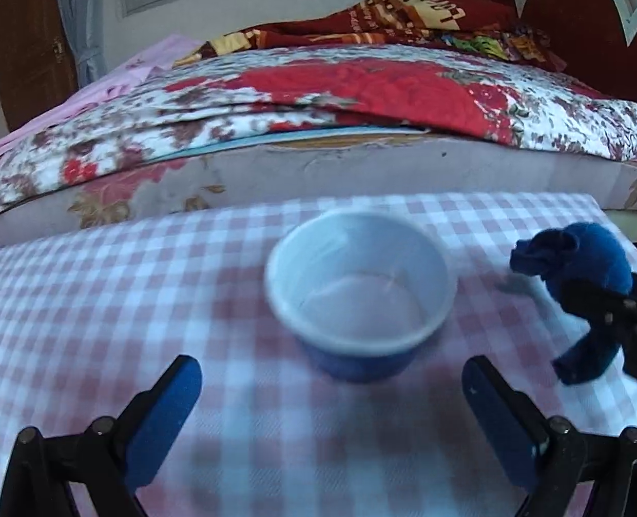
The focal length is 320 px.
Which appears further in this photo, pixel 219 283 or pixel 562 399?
pixel 219 283

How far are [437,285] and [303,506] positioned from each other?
0.115 metres

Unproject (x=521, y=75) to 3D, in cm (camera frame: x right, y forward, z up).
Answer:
(48.8, 55.2, 45.4)

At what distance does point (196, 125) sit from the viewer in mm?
287

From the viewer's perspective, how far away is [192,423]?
0.131 m

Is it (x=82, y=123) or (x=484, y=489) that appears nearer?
(x=484, y=489)

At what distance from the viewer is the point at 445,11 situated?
773 millimetres

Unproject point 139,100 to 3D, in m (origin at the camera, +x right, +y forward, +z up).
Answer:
(-0.220, 0.306, 0.196)

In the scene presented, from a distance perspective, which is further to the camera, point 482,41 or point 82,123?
point 482,41

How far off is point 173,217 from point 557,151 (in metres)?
0.446

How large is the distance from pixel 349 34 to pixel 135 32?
1.236m

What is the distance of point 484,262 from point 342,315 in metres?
0.107

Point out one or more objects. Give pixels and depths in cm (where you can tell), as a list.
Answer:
- blue paper cup (361, 291): 18.6 cm
- pink checked tablecloth (81, 330): 17.3 cm
- wooden door (30, 37)
- bed (339, 124): 29.4 cm

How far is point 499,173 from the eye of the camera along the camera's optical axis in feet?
1.021

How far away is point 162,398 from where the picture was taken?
81 millimetres

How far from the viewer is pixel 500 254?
0.202m

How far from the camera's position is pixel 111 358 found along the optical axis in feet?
0.518

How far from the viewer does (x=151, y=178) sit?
0.300m
